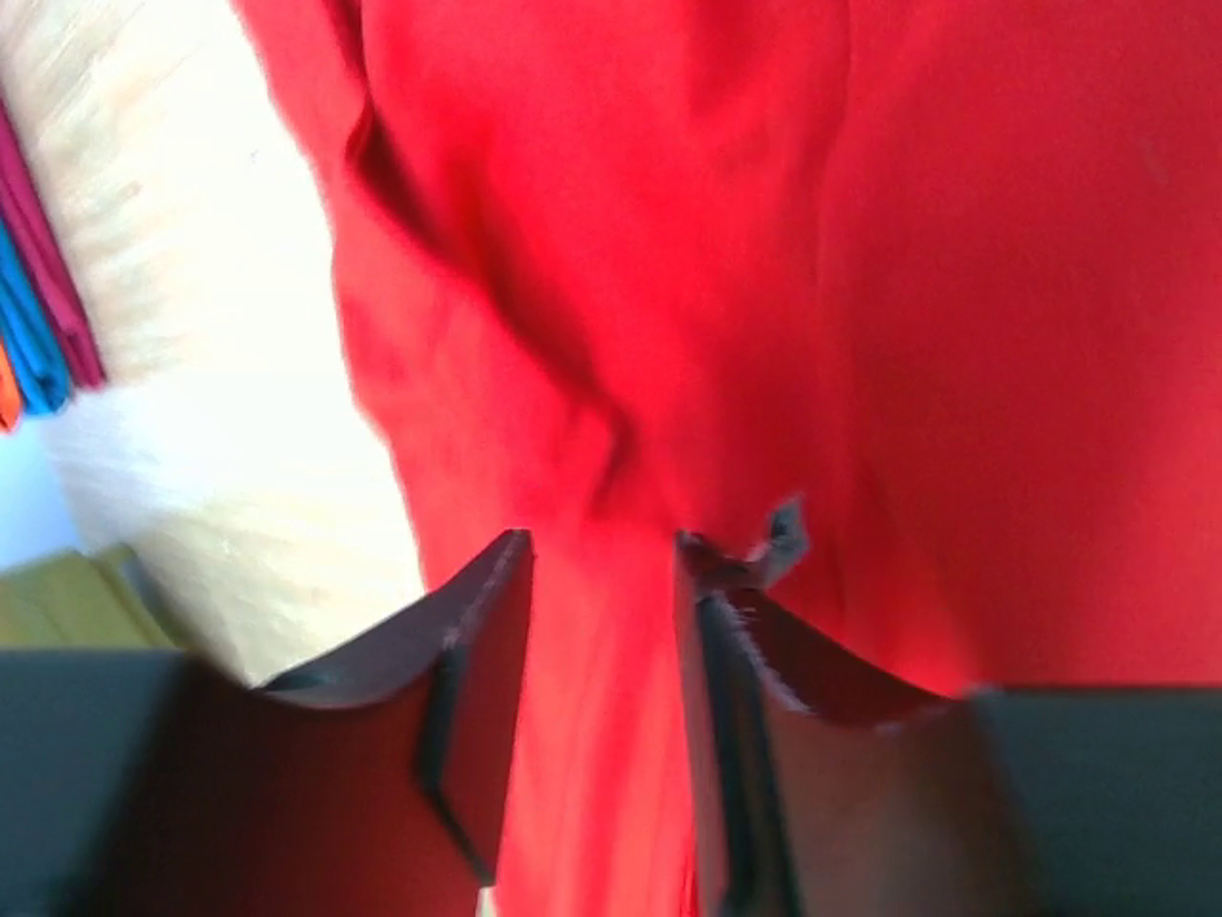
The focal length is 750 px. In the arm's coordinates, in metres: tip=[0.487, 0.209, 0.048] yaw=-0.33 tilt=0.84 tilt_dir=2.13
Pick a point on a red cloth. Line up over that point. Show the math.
Red cloth: at (684, 262)
Where the gripper would land: (664, 512)
Gap right in the picture ≈ 0.001 m
Gap up in the picture ≈ 0.053 m
Picture right, in the arm's axes = (cos(yaw), sin(yaw)) = (cos(-0.33), sin(-0.33)) = (0.946, -0.324)
Picture up, in the arm's axes = (-sin(yaw), cos(yaw)) = (0.324, 0.946)
Move = gap right * picture right + gap up * picture up = 0.001 * (0.946, -0.324) + 0.053 * (0.324, 0.946) = (0.018, 0.050) m
New position = tip + move = (0.487, 0.209) + (0.018, 0.050) = (0.505, 0.259) m
Length of the move = sqrt(0.018^2 + 0.050^2) = 0.053 m
Already lined up (within 0.02 m)? 0.053 >= 0.02, so no
